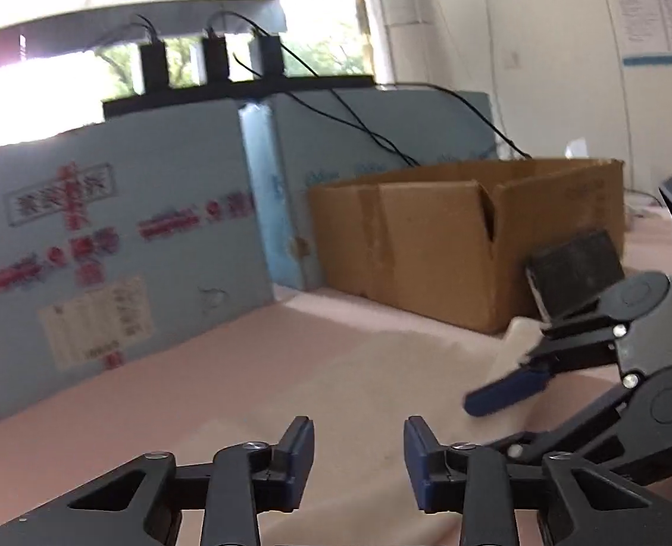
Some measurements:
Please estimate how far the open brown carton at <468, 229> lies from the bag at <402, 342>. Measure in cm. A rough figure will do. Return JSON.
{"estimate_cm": 12}
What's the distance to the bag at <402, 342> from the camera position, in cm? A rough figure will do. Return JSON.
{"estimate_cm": 41}
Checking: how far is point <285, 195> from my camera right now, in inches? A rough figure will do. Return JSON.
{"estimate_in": 24}
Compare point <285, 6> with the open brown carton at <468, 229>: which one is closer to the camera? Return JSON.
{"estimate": "open brown carton at <468, 229>"}
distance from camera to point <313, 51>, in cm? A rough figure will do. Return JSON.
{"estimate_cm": 300}
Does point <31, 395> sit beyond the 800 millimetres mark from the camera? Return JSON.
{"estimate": false}
